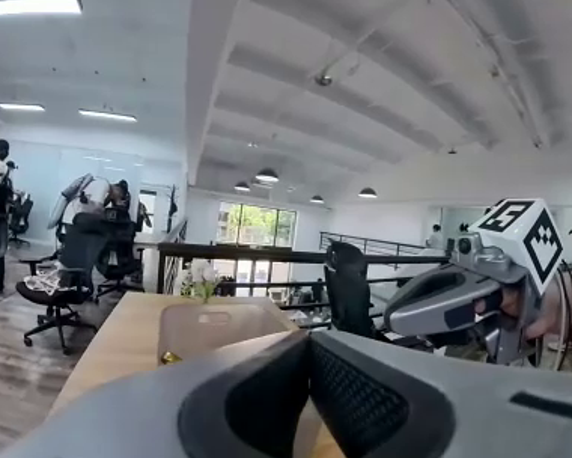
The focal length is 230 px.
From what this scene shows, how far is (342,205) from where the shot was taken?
21.847ft

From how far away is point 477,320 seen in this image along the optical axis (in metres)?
0.15

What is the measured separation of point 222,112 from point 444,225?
6.57 metres

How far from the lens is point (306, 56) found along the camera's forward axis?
2.90 metres

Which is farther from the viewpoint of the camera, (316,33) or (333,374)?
(316,33)

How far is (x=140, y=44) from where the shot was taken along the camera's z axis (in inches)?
102.02

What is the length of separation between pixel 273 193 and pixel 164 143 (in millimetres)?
3122

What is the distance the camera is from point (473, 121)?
11.390 feet

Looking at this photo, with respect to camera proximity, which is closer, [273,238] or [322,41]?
[322,41]

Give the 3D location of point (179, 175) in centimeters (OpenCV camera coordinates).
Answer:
(-259.3, -128.9, 521.5)

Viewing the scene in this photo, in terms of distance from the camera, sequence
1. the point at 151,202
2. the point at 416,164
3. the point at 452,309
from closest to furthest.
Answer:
the point at 452,309 < the point at 151,202 < the point at 416,164

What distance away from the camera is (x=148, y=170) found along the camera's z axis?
4.97 meters

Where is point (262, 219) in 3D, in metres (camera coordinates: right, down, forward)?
(-0.653, -0.273, 6.312)

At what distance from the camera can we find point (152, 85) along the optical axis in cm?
377.2

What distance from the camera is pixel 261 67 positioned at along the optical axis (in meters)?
3.19

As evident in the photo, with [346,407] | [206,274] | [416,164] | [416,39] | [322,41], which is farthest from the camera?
[416,164]

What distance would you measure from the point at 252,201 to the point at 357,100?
373.8cm

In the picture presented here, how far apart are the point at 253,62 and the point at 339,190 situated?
4.38 m

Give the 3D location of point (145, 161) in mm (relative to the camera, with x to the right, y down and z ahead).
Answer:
(-3416, -1597, 4933)

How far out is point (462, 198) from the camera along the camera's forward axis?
15.170ft

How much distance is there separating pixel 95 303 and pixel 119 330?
2401 mm

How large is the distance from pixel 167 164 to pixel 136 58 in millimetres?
2590

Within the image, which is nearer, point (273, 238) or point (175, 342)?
point (175, 342)
